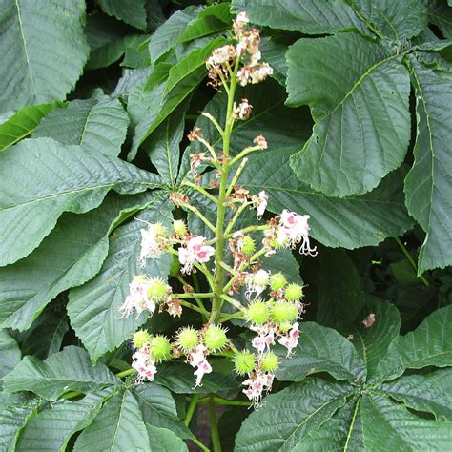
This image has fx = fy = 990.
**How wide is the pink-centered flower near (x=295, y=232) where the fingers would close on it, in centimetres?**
2.0 centimetres.

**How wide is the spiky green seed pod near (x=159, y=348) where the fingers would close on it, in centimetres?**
1.5 centimetres.

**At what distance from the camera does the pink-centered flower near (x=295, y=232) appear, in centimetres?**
51.6 centimetres.

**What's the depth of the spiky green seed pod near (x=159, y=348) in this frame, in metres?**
0.541 metres.

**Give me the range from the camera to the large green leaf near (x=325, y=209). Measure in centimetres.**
60.0 centimetres.

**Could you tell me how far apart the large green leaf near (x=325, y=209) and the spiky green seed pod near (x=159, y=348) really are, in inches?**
5.4 inches.

